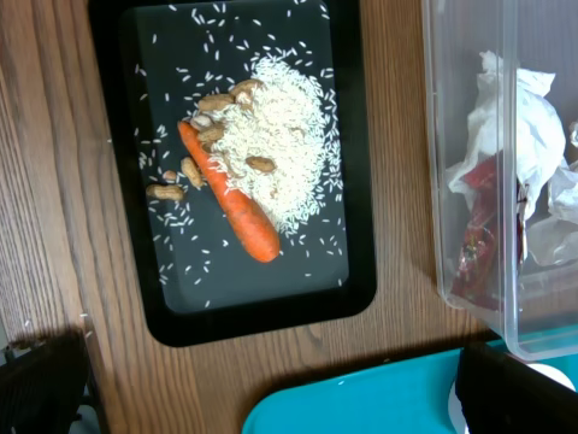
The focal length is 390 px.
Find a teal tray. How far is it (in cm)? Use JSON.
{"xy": [388, 398], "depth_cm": 39.0}
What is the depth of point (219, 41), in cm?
30.1
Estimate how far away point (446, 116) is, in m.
0.33
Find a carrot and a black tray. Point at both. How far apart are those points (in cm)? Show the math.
Carrot: at (254, 230), depth: about 31.2 cm
Black tray: at (252, 297), depth: about 34.6 cm
Offset in the image plane: about 6.0 cm
Depth offset = 34.6 - 31.2 = 3.4 cm
Total distance = sqrt(offset in the image plane^2 + depth offset^2) = sqrt(6.0^2 + 3.4^2) = 6.9 cm
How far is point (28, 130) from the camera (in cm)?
29.0
